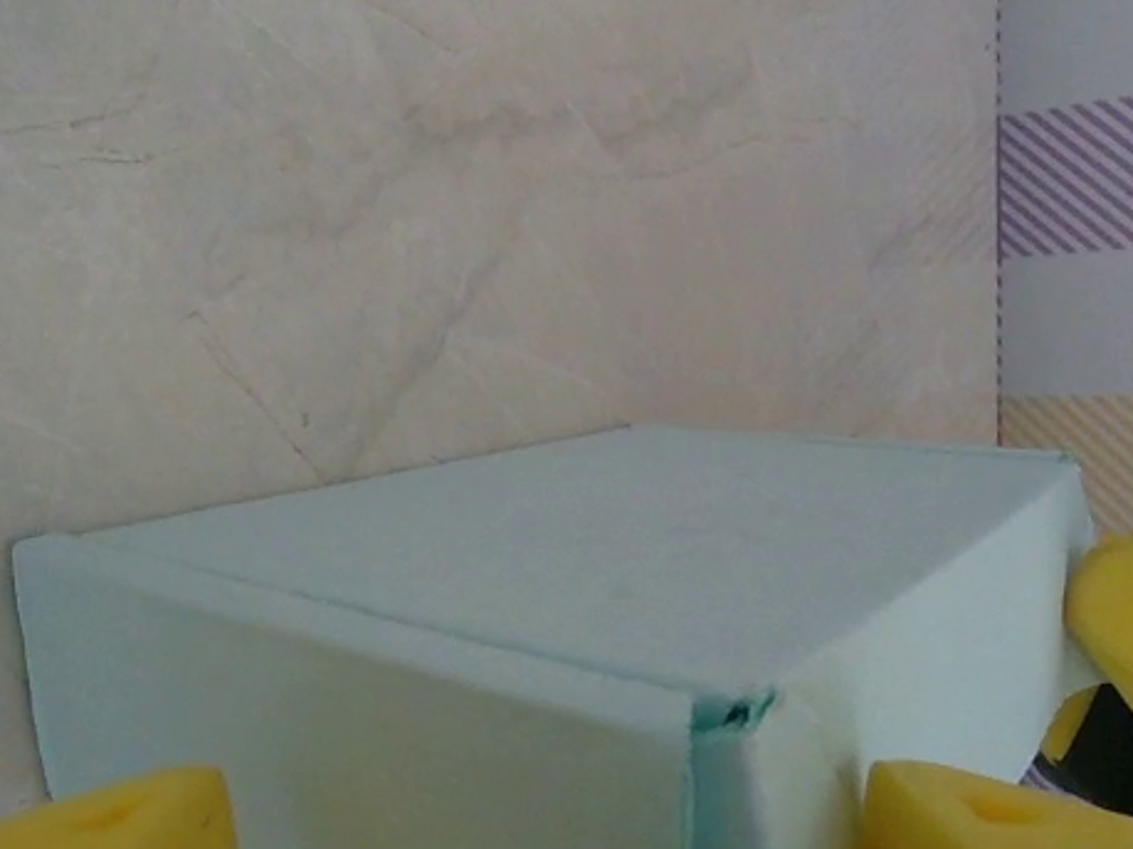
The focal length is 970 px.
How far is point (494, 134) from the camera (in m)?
0.204
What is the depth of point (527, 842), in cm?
8.4
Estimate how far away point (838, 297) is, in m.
0.360
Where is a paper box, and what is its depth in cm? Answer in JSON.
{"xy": [544, 712], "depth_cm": 8.1}
